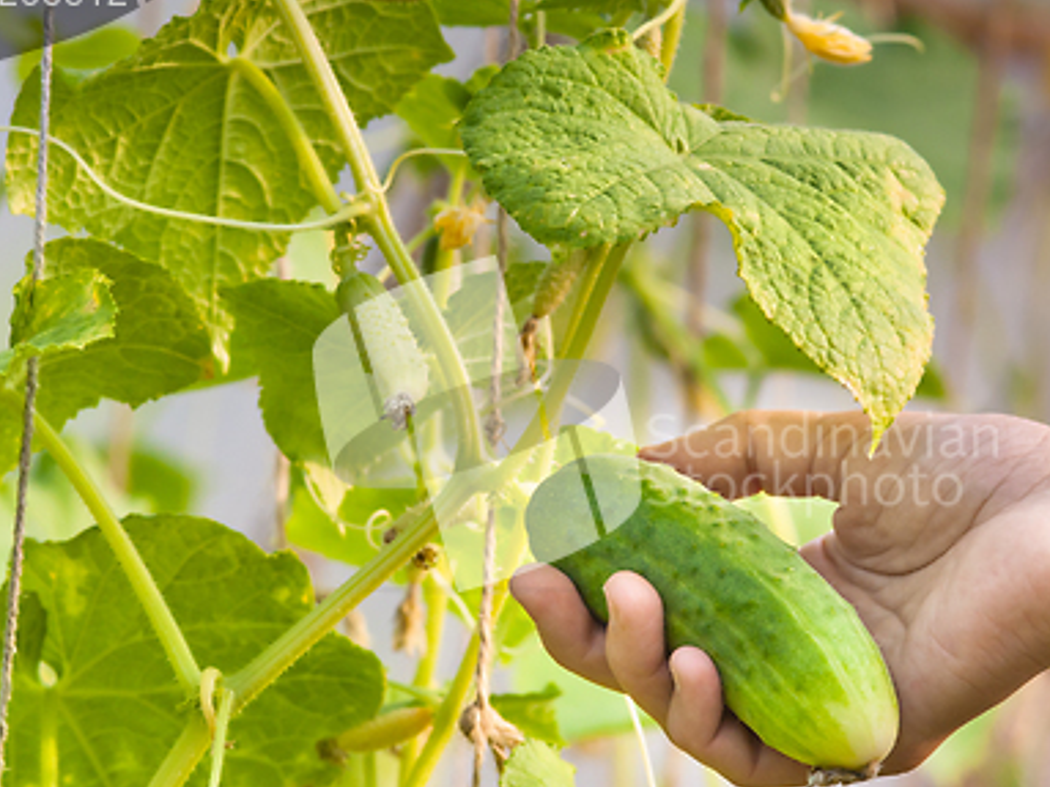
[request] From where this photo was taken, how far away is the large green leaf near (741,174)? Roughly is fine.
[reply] 42 centimetres
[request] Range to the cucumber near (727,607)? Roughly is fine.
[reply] 46 centimetres
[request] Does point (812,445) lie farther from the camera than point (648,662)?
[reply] yes
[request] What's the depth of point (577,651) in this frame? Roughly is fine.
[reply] 48 centimetres
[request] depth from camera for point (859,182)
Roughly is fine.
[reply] 43 centimetres
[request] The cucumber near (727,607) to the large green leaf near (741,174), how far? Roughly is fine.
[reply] 12 centimetres
